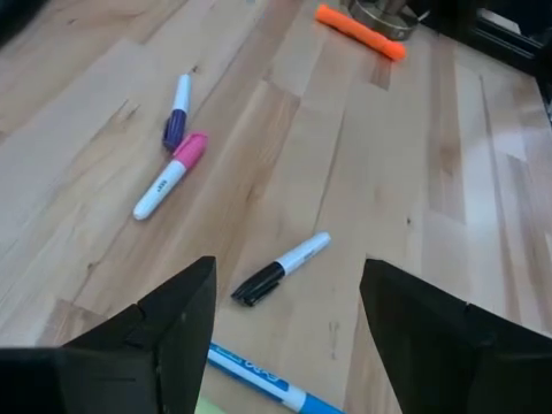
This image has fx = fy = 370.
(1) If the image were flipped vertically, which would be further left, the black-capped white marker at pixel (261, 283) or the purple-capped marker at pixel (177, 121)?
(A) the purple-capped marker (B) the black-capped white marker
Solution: (A) the purple-capped marker
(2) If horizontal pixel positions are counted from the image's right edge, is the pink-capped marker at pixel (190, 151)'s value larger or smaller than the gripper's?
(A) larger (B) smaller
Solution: (A) larger
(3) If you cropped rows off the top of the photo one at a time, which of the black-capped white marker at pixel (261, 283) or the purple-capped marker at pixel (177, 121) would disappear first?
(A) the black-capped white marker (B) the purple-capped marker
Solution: (B) the purple-capped marker
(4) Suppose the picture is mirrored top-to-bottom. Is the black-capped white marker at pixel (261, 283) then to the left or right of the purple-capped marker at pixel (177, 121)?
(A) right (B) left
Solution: (A) right
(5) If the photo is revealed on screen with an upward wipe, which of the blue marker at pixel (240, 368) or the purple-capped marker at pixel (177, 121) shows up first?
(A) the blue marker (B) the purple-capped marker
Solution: (A) the blue marker
